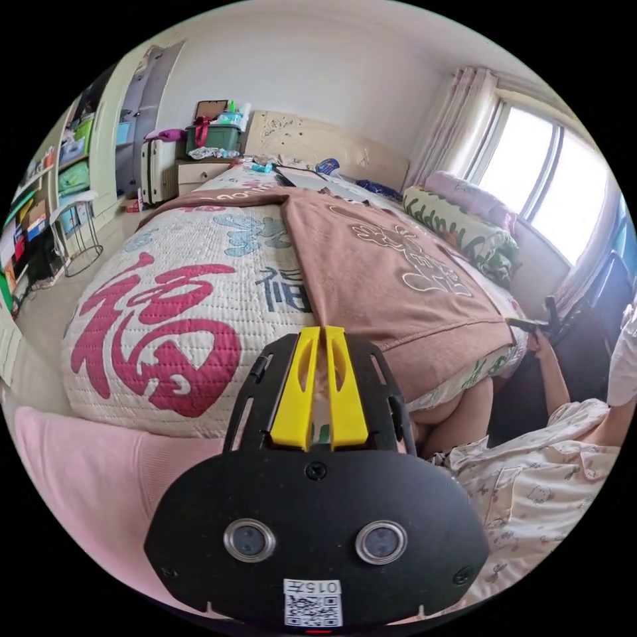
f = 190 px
The distance from the camera to the spot at (463, 432) comes out to 471 millimeters.
From the spot at (452, 300) to the spot at (314, 264) it is 326 millimeters.
Measured from the camera, the spot at (452, 300) is 365 millimeters away.
From where the picture was taken, the spot at (314, 264) is about 286 millimeters away.
The Euclidean distance from the spot at (468, 210) to the spot at (231, 233) measures 1707 millimeters.
The Euclidean distance from the spot at (221, 200) to the spot at (194, 397) measures 532 millimeters.
